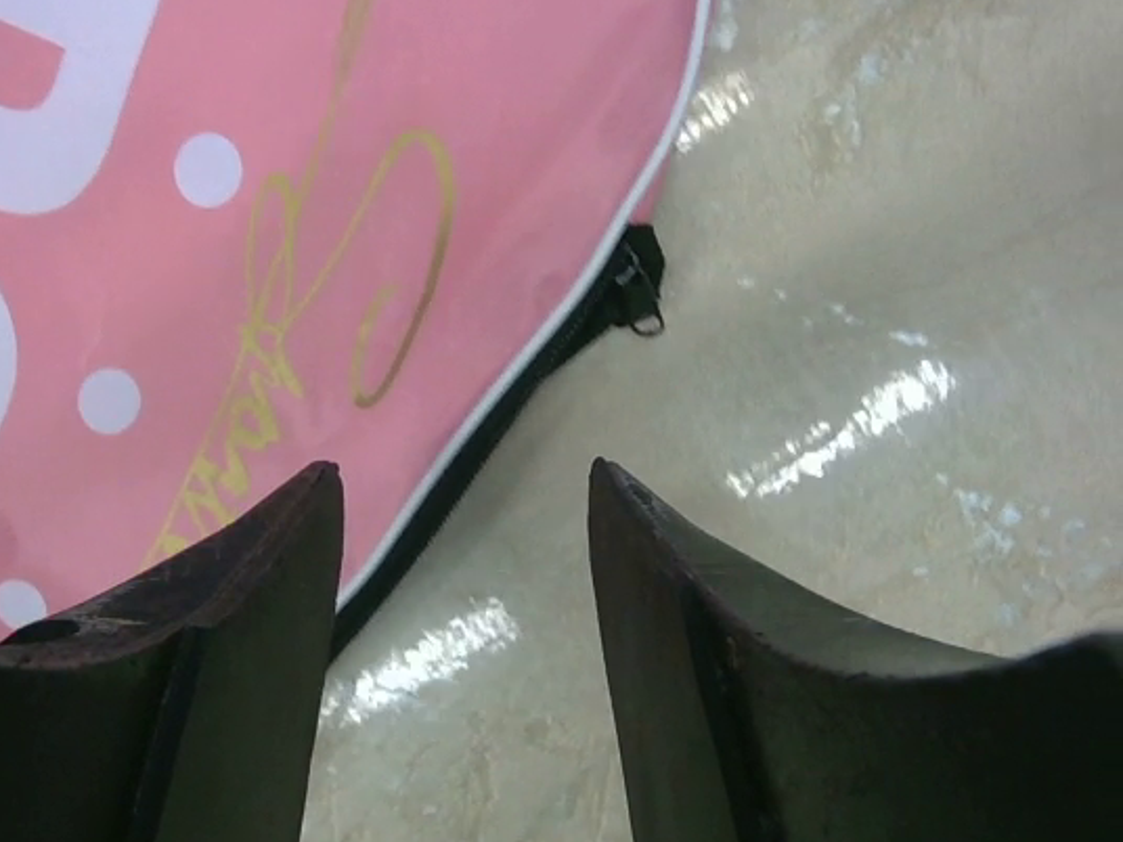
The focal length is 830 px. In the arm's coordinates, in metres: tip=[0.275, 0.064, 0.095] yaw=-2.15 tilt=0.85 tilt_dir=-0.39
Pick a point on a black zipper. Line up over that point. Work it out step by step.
Black zipper: pixel (623, 296)
Going straight down, the gripper lands at: (525, 434)
Offset right in the image ≈ 0.027 m
Offset up in the image ≈ 0.037 m
Image right, in the arm's axes = (cos(yaw), sin(yaw)) = (cos(-2.15), sin(-2.15)) = (-0.547, -0.837)
Image up, in the arm's axes = (-sin(yaw), cos(yaw)) = (0.837, -0.547)
Move = offset right × image right + offset up × image up = 0.027 × (-0.547, -0.837) + 0.037 × (0.837, -0.547) = (0.016, -0.043) m
New position = tip + move = (0.275, 0.064) + (0.016, -0.043) = (0.291, 0.021) m
Length of the move = √(0.016² + (-0.043)²) = 0.046 m
Lined up already (within 0.02 m)? 0.046 ≥ 0.02, so no
